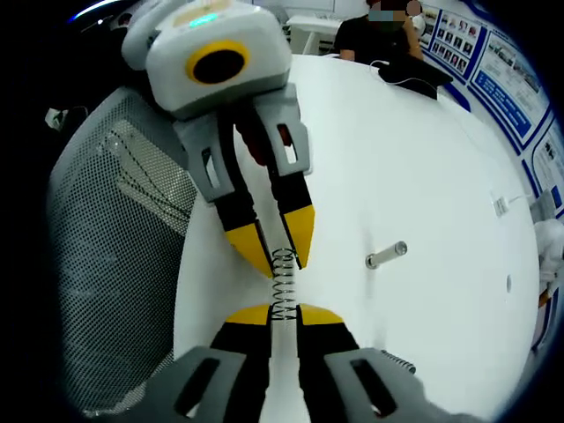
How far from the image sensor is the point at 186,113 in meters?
0.087

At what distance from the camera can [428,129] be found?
0.914 ft

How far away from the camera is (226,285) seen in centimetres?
16.8

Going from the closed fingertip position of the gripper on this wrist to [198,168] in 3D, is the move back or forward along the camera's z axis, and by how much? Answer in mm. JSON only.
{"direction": "back", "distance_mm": 20}

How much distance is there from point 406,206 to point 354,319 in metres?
0.152

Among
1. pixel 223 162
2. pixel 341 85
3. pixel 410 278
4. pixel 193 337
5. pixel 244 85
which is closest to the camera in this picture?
pixel 244 85

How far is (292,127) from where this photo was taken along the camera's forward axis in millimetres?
107

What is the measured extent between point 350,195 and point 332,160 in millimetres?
54

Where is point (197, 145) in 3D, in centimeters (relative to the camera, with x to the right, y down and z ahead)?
(-5.5, -4.6, 10.2)

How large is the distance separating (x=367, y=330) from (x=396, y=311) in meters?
0.038

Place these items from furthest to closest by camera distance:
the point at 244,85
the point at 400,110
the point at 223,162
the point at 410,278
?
the point at 400,110
the point at 410,278
the point at 223,162
the point at 244,85

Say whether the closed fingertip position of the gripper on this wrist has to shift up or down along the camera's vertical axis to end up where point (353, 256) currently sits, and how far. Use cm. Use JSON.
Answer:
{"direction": "up", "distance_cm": 2.3}

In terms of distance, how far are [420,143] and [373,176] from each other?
0.537ft

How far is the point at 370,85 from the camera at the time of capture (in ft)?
1.107

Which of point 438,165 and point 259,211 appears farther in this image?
point 438,165

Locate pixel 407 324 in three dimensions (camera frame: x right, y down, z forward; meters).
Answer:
(0.135, 0.117, 0.147)

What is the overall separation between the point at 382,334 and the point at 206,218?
230 mm

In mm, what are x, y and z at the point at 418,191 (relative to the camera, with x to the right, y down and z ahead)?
(188, -38, 213)

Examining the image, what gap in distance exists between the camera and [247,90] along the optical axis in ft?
0.291

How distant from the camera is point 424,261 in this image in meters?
0.175

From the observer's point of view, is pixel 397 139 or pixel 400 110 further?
pixel 400 110

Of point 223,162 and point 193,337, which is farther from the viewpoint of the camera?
point 193,337

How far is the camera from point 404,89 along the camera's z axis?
0.355m

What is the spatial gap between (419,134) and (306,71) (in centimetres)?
29.7

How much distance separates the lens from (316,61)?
39.0cm

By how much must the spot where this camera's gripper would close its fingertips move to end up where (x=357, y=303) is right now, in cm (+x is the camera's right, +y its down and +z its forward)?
(6.7, 2.2, 3.5)

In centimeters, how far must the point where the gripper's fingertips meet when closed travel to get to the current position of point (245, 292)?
5.9
